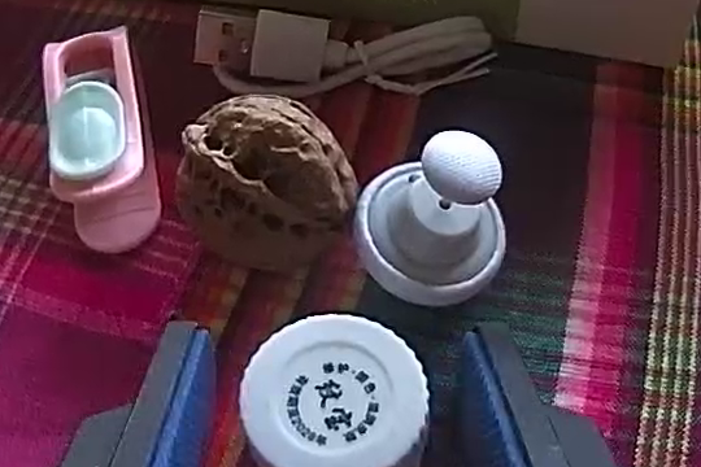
Query: Can you confirm whether the pink clip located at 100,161 is narrower than 40 mm?
Result: Yes
Query: Picture the camera frozen in place: which way must the pink clip move to reach the horizontal centre of the image?
Result: Right
Query: Seen from the wrist camera, is moving the white bottle cap located at 331,396 toward the pink clip a move to the right or to the left?
Result: Left
Query: If the white bottle cap located at 331,396 were slid to the pink clip, which way would it move in the image, down or up?
Result: Up
